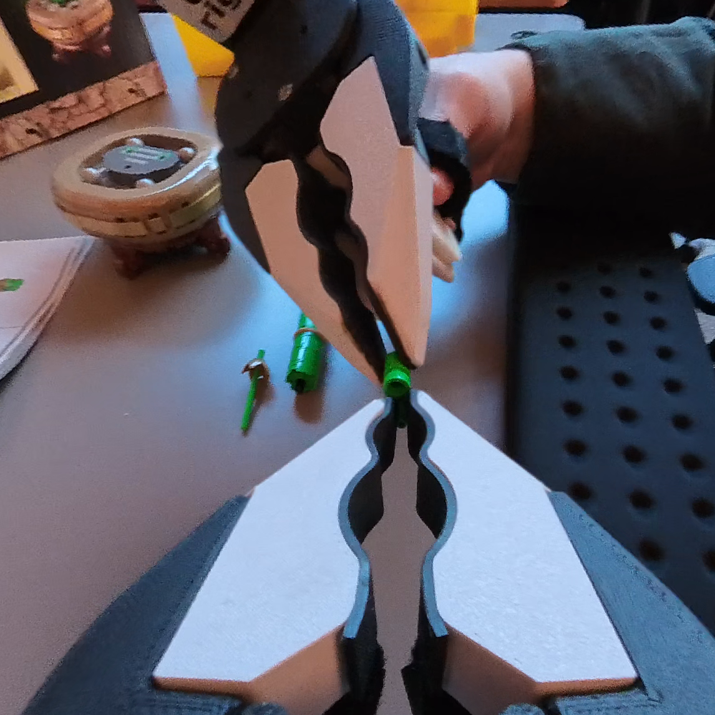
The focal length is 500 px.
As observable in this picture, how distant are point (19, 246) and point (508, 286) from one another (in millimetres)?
333

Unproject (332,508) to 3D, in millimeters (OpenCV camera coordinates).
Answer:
(-4, 28, 90)

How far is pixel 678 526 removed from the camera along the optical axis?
0.169 m

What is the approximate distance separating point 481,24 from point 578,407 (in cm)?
59.8

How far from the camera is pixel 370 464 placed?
0.101m

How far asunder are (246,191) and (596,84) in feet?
0.695

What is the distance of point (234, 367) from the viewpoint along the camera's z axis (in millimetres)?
285

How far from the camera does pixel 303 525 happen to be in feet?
0.283

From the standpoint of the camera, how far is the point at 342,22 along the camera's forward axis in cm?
18.9

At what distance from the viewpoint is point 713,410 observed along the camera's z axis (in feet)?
0.678

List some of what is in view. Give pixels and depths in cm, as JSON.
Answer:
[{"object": "tabletop", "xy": [118, 494], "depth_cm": 23.1}]

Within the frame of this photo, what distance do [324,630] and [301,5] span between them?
0.215m

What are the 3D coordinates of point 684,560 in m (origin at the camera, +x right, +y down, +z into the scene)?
(0.117, 0.073, 0.160)

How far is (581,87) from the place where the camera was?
297 millimetres

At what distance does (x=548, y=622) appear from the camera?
63mm
